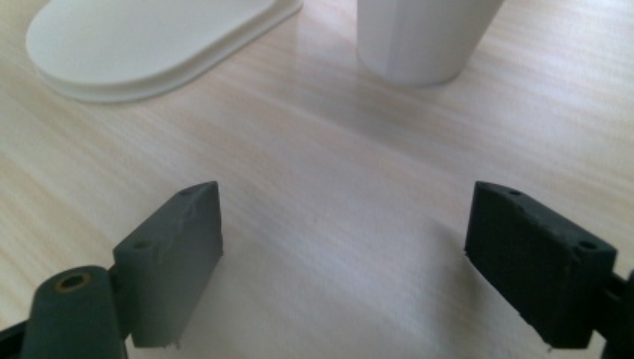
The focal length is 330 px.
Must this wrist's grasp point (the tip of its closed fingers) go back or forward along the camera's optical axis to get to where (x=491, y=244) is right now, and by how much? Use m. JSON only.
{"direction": "back", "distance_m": 0.029}

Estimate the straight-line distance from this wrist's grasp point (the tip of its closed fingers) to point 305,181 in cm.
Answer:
2.0

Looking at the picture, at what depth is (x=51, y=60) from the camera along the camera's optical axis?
0.481 ft

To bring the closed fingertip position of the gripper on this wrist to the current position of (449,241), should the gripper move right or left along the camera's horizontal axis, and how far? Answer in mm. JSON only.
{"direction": "right", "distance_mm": 38}

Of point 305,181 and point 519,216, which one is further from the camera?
point 305,181

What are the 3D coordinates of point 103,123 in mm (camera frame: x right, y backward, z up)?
(-91, -139, 25)

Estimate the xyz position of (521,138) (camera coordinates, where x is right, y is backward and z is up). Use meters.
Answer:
(0.086, -0.136, 0.018)

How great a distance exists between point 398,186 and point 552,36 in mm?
126

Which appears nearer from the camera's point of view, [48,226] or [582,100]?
[48,226]

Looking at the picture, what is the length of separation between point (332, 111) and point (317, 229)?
0.057 m

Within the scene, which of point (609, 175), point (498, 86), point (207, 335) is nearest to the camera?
point (207, 335)

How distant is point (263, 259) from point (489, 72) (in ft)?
0.446

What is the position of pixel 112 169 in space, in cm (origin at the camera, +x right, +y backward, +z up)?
(-7.9, -12.6, 0.4)

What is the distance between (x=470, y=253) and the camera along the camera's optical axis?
100 millimetres

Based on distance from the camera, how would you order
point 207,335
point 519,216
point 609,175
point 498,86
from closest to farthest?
point 519,216 → point 207,335 → point 609,175 → point 498,86

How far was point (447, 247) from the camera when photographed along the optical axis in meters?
0.112

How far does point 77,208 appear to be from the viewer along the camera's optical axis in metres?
0.117

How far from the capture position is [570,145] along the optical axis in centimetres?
13.3

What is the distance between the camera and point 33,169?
0.126m

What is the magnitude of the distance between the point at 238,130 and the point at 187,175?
28 millimetres

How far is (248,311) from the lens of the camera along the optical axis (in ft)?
0.323

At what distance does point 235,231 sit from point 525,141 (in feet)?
0.401

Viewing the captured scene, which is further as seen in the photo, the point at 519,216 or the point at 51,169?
the point at 51,169

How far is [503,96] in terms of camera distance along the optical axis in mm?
147

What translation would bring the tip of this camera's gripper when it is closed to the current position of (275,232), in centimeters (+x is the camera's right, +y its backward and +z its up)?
(-2.3, 0.0, -1.0)

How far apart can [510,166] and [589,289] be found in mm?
76

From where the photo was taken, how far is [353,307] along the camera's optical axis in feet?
0.326
